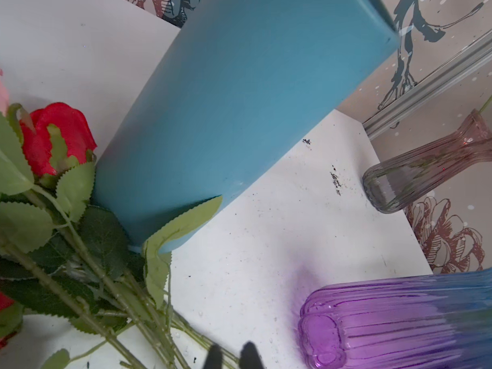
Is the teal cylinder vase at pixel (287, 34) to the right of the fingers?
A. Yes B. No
A.
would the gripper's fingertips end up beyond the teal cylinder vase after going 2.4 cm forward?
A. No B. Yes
A.
